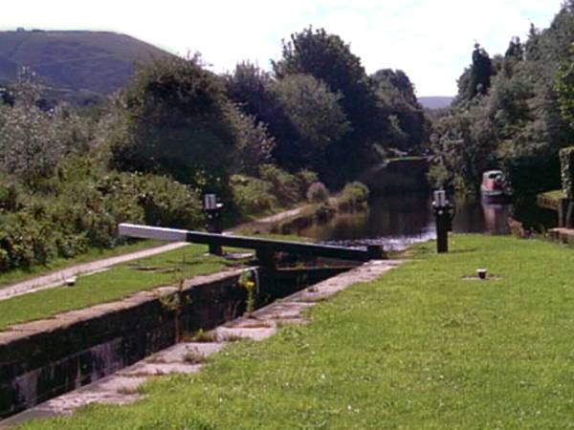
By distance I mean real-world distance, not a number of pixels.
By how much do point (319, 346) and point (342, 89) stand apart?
6282 cm

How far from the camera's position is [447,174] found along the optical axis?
64500mm

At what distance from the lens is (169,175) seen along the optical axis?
33875mm

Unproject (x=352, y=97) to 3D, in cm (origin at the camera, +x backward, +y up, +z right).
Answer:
(-7175, 807, 451)

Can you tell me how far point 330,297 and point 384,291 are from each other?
30.0 inches

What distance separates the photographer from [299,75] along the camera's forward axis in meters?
63.7

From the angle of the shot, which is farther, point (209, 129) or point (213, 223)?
point (209, 129)

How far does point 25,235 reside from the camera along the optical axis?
66.4 feet

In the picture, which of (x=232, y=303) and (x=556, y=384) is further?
(x=232, y=303)

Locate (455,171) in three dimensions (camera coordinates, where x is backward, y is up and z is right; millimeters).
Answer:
(-62094, 2593, 10060)

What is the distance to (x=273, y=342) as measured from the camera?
965 cm

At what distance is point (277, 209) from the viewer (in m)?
43.2

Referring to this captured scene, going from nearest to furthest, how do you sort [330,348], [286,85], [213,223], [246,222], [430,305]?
1. [330,348]
2. [430,305]
3. [213,223]
4. [246,222]
5. [286,85]

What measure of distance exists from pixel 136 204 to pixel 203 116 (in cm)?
959

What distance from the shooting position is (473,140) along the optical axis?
57.4 meters

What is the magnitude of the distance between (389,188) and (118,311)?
56.7 meters

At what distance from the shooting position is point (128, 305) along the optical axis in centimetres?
1405

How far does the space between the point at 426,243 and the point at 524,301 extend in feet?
41.6

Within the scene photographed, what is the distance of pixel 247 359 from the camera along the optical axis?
878 cm

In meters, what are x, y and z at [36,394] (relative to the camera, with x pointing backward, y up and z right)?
(-11.43, -1.97, -2.74)

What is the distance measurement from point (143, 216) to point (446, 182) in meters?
39.9

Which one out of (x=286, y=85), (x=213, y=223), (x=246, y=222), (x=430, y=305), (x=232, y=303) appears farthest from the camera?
(x=286, y=85)

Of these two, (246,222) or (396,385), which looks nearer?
(396,385)
